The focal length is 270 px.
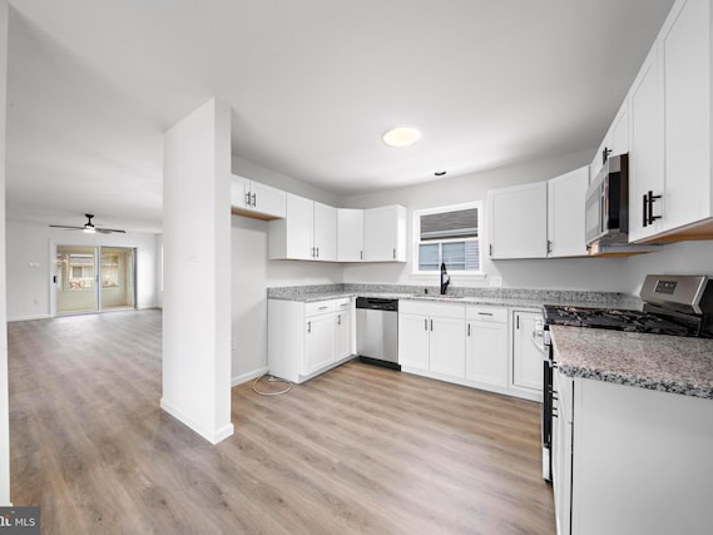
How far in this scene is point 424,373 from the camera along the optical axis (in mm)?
3212

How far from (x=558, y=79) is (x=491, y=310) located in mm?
1972

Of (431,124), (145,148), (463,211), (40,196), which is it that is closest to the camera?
(431,124)

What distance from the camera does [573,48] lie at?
5.16 feet

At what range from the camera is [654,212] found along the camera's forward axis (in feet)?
3.79

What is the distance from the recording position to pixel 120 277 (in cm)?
877

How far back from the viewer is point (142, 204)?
5242mm

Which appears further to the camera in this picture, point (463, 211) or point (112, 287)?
point (112, 287)

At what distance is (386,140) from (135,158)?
9.52 ft

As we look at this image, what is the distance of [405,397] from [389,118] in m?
2.58

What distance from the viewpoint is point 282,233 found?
326 centimetres

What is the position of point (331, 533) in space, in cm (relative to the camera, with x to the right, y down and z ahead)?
(-12, 128, 132)

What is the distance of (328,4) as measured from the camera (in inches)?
51.6

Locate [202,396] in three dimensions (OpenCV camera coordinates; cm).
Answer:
(-118, 99, 209)

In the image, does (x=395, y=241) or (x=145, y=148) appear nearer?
(x=145, y=148)

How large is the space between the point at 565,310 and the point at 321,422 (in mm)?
2120

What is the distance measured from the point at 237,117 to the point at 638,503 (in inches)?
122

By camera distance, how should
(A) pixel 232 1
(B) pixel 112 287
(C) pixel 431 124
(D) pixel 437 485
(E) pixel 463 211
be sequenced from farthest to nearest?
1. (B) pixel 112 287
2. (E) pixel 463 211
3. (C) pixel 431 124
4. (D) pixel 437 485
5. (A) pixel 232 1

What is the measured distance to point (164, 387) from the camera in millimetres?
2477

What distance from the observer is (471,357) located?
2.92 meters

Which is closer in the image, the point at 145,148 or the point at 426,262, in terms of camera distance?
the point at 145,148

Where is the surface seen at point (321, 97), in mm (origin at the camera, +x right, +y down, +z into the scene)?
(-260, -1263, 2018)

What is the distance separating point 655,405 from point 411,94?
210cm
